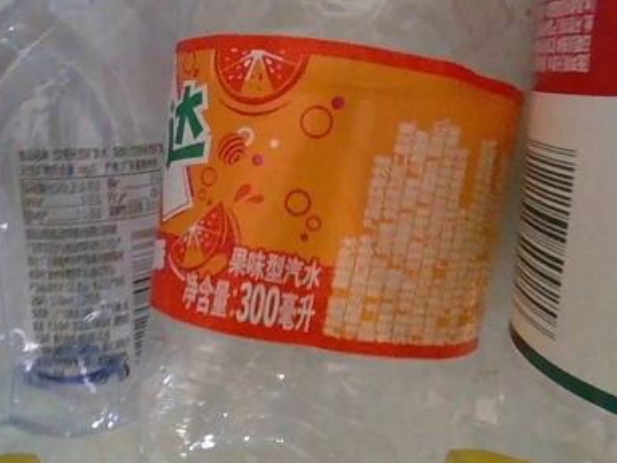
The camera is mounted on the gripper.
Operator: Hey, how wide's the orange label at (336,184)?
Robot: Approximately 1.9 in.
